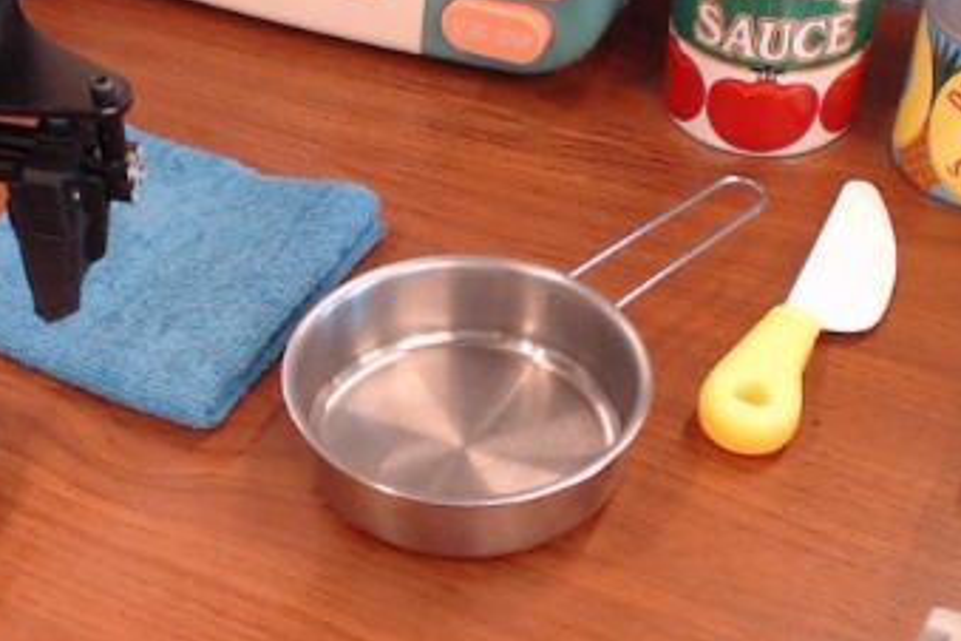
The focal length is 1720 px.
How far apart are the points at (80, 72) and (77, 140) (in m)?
0.015
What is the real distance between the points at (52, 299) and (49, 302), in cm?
0.2
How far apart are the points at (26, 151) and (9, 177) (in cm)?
0.9
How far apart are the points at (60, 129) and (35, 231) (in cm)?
2.5
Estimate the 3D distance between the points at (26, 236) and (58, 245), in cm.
0.7
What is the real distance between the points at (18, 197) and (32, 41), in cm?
3.5
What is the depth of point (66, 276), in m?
0.404
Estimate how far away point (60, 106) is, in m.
0.372
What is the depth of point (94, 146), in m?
0.390
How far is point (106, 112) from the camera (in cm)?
37.2
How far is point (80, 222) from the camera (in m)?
0.393
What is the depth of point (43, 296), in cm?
41.3
